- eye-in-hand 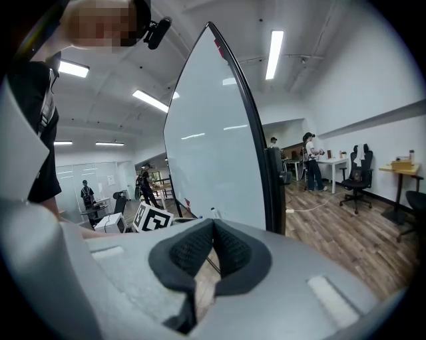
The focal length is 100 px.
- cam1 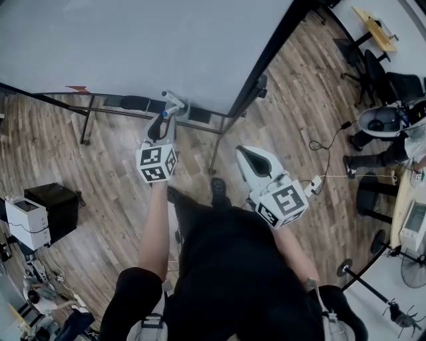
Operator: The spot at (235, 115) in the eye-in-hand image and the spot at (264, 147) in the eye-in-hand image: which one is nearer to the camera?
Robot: The spot at (264, 147) in the eye-in-hand image
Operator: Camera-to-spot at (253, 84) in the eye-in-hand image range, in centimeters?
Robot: Roughly 292 centimeters
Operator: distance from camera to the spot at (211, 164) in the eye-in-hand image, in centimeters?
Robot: Roughly 35 centimeters
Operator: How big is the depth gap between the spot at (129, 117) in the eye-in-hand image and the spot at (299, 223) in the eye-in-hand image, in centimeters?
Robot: Roughly 159 centimeters
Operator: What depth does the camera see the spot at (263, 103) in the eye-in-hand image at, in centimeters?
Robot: Roughly 330 centimeters
